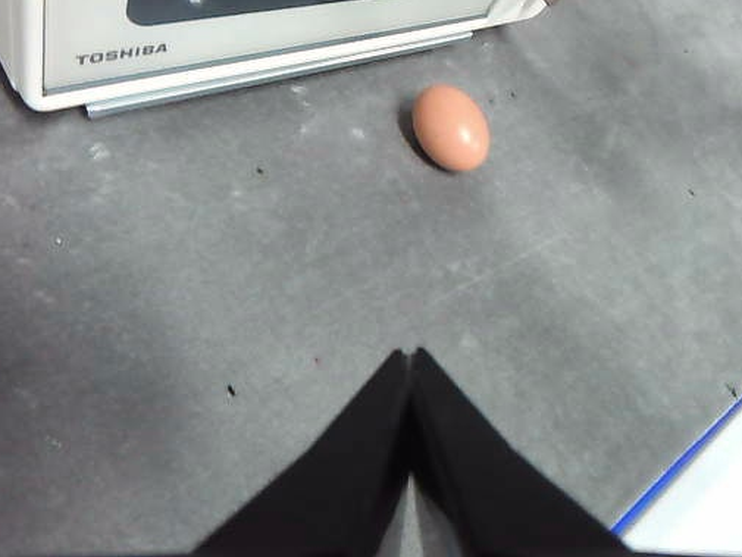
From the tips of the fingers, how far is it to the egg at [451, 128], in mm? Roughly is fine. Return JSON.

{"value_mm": 297}

